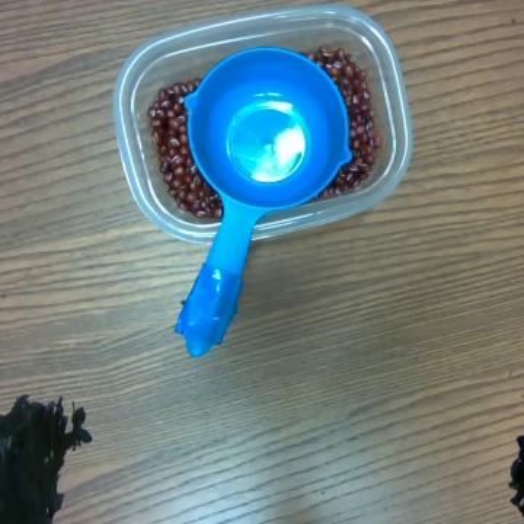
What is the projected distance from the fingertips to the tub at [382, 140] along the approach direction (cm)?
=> ~20.3 cm.
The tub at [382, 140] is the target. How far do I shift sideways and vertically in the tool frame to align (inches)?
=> Right: 1.8 in / up: 0.8 in.
